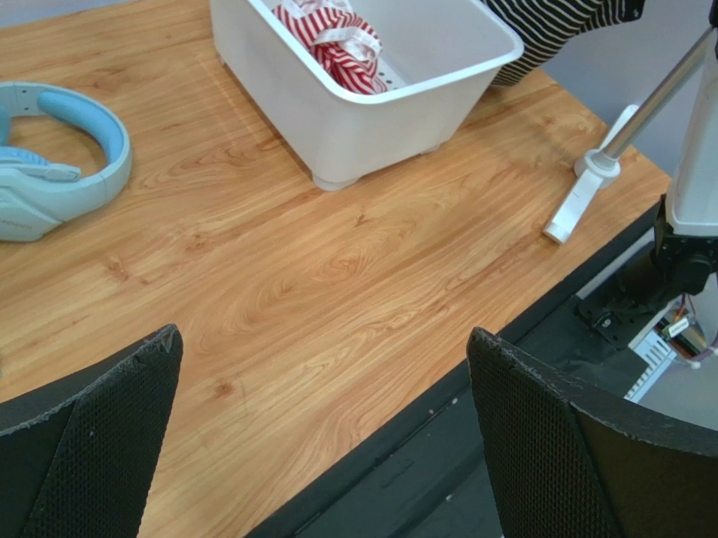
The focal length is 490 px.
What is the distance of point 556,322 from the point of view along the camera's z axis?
59.6 centimetres

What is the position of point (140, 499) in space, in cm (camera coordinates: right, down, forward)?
(-5.2, 5.5, 11.2)

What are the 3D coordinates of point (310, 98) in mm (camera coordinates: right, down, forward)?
(-51, -176, 504)

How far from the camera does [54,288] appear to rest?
1.519ft

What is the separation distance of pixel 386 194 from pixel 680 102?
50.9cm

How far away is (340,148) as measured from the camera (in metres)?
0.533

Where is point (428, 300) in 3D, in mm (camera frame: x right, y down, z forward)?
(79, 37, 569)

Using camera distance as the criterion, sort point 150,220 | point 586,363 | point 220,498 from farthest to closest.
point 586,363
point 150,220
point 220,498

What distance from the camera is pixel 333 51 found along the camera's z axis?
0.553 meters

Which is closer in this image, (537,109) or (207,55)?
(207,55)

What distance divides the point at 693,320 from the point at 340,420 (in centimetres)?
47.9

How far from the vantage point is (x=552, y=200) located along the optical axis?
71.0cm

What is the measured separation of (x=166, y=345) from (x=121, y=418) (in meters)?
0.031

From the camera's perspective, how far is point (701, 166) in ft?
1.540

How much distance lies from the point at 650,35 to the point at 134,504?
3.051 feet

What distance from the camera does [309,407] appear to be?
0.469m

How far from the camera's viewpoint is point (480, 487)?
0.468 metres

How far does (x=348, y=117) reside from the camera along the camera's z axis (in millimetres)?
486

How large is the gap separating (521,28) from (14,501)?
0.716m

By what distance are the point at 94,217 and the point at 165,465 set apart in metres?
0.278

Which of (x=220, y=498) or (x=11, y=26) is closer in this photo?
(x=220, y=498)

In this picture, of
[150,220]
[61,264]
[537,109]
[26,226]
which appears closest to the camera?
[26,226]

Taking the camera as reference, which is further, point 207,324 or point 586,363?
point 586,363
